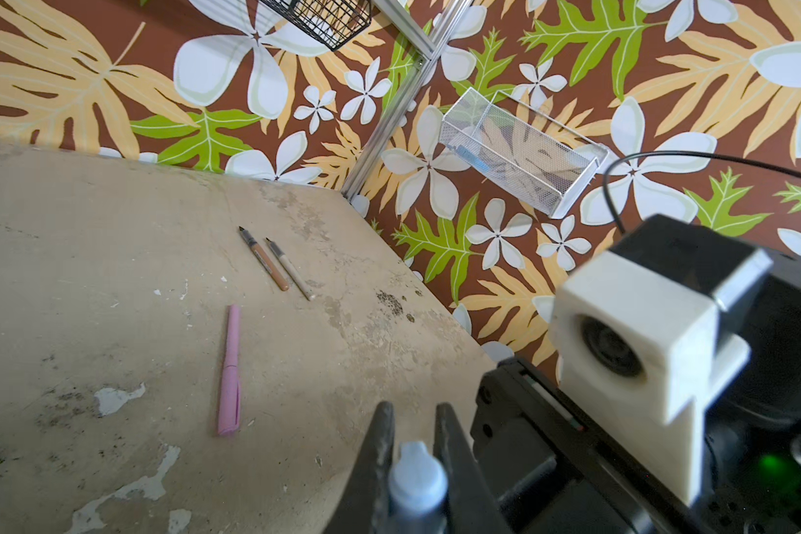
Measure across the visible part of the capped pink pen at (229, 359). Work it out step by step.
Real span ≈ 13.1 cm
Edges: (228, 434), (231, 305)
Span in the image = sqrt((231 - 228)^2 + (434 - 305)^2) = 129 px
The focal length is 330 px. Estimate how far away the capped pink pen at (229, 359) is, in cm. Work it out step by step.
Depth = focal length * real span / span in the image = 330 * 13.1 / 129 = 33.5 cm
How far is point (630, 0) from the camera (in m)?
0.592
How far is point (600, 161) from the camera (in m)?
0.615
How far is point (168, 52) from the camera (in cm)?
44.4
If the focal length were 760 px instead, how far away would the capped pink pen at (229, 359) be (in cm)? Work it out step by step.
Depth = focal length * real span / span in the image = 760 * 13.1 / 129 = 77.2 cm
